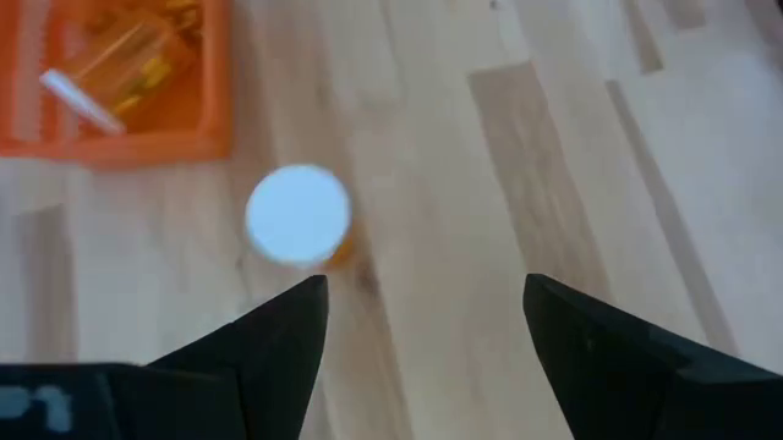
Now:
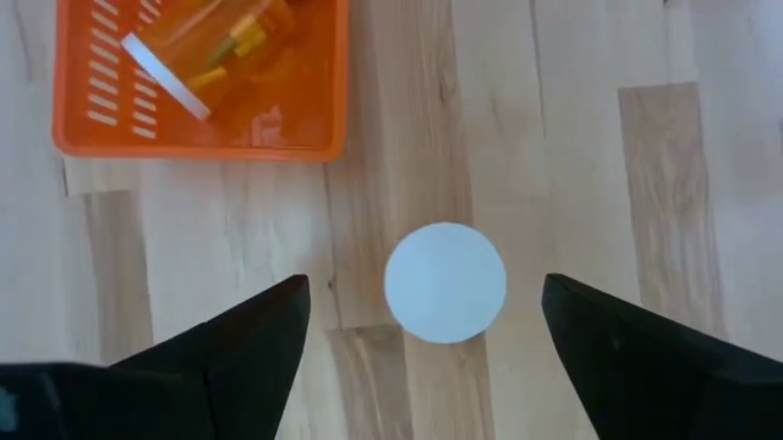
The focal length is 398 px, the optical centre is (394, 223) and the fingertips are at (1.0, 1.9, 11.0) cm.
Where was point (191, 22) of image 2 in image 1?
[99, 59]
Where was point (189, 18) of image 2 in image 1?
[97, 57]
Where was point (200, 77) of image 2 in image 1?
[117, 104]
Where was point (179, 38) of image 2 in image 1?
[90, 71]
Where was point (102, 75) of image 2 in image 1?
[25, 101]
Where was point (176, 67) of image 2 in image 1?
[92, 94]
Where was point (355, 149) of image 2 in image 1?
[251, 147]
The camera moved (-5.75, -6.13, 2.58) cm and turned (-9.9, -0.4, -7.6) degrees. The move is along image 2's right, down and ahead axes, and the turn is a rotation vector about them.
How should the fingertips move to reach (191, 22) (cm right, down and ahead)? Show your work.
In image 1: (99, 59)
Lens distortion: small
With the camera's turn undone = (99, 59) rotated by (9.9, 0.4, 7.6) degrees = (105, -70)
Shift in y = -70 - 22 = -92 px
Pixels from centre = -70 - 223 = -293 px
Depth = (focal length * move down - pixels from centre * move ahead) / shift = (398 * (-6.13) - (-293) * 2.58) / (-92) = (-2439.74 - (-755.94)) / (-92) = -1683.8 / (-92) = 18.3 cm
Right of the camera ~ -9.5 cm
Down from the camera ~ -9.4 cm
From the fingertips = (right, down, depth) - fingertips = (-9.5, -9.4, 18.3) - (1.0, 1.9, 11.0) = (-10.5, -11.3, 7.3) cm
If I closed now, would that point be between the fingertips? no
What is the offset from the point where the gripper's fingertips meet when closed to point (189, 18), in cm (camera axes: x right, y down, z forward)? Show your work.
In image 1: (97, 57)
Lens distortion: small
With the camera's turn undone = (97, 57) rotated by (9.9, 0.4, 7.6) degrees = (102, -73)
Shift in y = -73 - 18 = -91 px
Pixels from centre = -73 - 223 = -296 px
Depth = (focal length * move down - pixels from centre * move ahead) / shift = (398 * (-6.13) - (-296) * 2.58) / (-91) = (-2439.74 - (-763.68)) / (-91) = -1676.06 / (-91) = 18.4 cm
Right of the camera ~ -9.6 cm
Down from the camera ~ -9.6 cm
From the fingertips = (right, down, depth) - fingertips = (-9.6, -9.6, 18.4) - (1.0, 1.9, 11.0) = (-10.6, -11.5, 7.4) cm
If I closed now, would that point be between the fingertips? no
